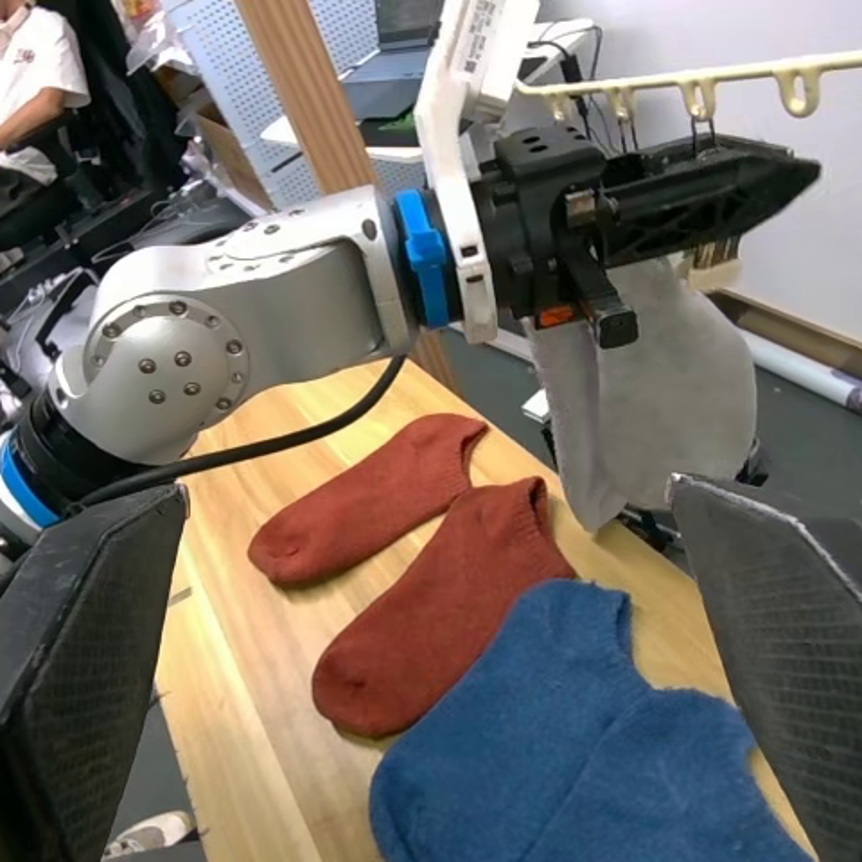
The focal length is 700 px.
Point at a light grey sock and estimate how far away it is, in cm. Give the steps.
Position in the image: (640, 404)
Edges: (550, 419), (750, 352)
Size in the image = sqrt((750 - 550)**2 + (419 - 352)**2) = 211 px
Actual size ~ 9.8 cm
Distance = focal length * actual size / size in the image = 700 * 9.8 / 211 = 32.5 cm
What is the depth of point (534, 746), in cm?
33.3
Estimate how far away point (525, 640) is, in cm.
37.2
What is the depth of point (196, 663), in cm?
46.0
